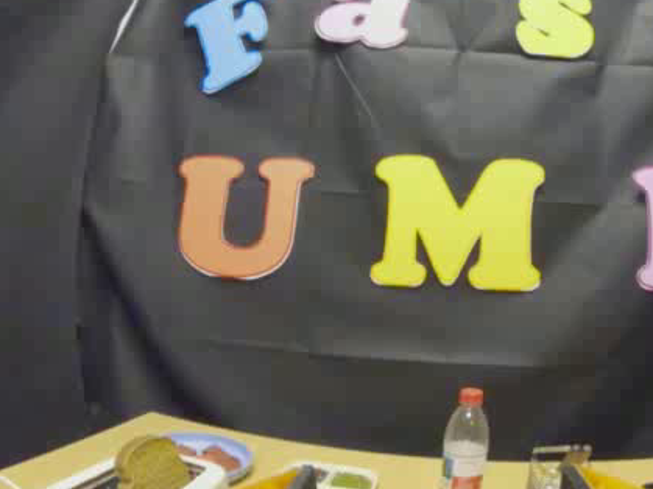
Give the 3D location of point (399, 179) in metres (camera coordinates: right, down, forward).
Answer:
(0.151, -0.156, 1.042)

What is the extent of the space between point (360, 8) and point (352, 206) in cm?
58.6

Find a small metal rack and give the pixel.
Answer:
(550, 478)

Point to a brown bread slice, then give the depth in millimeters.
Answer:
[153, 474], 395 millimeters

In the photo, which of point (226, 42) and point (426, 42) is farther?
point (226, 42)

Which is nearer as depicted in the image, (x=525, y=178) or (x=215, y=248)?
(x=525, y=178)

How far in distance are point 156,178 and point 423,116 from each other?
653mm

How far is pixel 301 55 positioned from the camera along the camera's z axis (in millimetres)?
1152

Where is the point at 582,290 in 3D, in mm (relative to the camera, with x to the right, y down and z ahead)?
(503, 107, 902)

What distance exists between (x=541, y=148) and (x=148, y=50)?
42.02 inches

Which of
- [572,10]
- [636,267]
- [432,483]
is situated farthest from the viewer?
[572,10]

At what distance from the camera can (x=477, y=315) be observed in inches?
37.69

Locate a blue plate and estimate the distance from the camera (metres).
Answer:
[245,467], 0.721 metres

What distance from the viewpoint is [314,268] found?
1.060m

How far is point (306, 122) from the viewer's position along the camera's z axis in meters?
1.122

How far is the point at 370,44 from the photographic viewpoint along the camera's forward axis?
1106 millimetres

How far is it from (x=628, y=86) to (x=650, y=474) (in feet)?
3.062

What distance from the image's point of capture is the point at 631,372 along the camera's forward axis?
85.2cm

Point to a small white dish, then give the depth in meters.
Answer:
(349,488), 0.680 meters

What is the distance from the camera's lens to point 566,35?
38.31 inches

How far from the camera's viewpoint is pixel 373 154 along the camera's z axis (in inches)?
41.98
